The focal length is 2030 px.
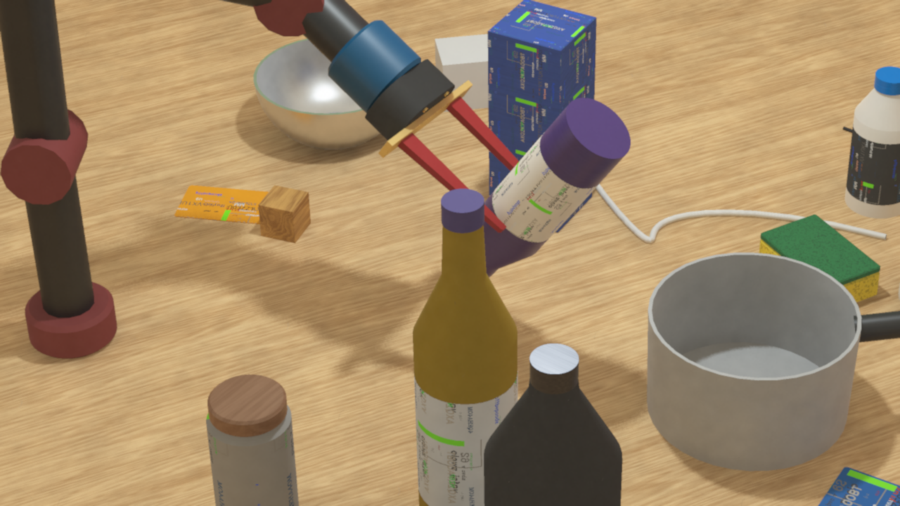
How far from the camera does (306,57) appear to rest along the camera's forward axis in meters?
2.071

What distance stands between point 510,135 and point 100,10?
2.039ft

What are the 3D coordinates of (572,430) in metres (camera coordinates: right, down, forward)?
(0.075, 0.109, 1.246)

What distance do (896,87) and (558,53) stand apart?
0.314 m

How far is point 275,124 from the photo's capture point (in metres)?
1.991

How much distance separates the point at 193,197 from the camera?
6.402ft

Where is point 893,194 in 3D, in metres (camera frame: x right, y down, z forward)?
(0.412, -0.055, 1.887)

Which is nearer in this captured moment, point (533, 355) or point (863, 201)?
point (533, 355)

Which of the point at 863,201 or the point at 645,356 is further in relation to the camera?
the point at 863,201

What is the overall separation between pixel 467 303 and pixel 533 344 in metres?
0.338

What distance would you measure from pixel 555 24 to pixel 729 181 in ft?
0.864

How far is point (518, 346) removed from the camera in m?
1.754

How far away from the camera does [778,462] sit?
5.295 ft

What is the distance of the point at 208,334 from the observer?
5.830 ft

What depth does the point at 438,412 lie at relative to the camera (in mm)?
1469

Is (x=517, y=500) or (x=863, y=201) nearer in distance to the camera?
(x=517, y=500)

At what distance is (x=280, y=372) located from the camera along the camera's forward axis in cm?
173.2

